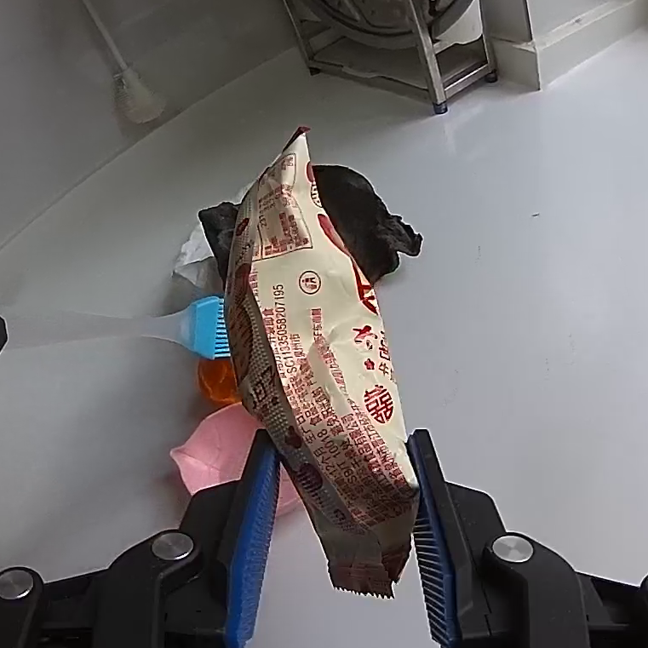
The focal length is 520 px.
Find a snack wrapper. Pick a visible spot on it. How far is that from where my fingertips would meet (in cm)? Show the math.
Where the fingertips would meet: pixel (344, 472), depth ≈ 12.9 cm
Snack wrapper: pixel (329, 362), depth ≈ 11.4 cm
Forward = object depth − fingertip depth = 11.4 − 12.9 = -1.5 cm
Right of the fingertips ≈ -0.3 cm
Down from the fingertips ≈ -2.9 cm
Straight-line distance = √(forward² + right² + down²) = √((-1.5)² + (-0.3)² + (-2.9)²) = 3.3 cm
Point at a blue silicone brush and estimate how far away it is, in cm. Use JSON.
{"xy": [210, 317], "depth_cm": 25.9}
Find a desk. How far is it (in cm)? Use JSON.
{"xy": [636, 302], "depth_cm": 25.7}
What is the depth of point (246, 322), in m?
0.12
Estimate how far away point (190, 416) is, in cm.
30.5
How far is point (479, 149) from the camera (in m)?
0.38
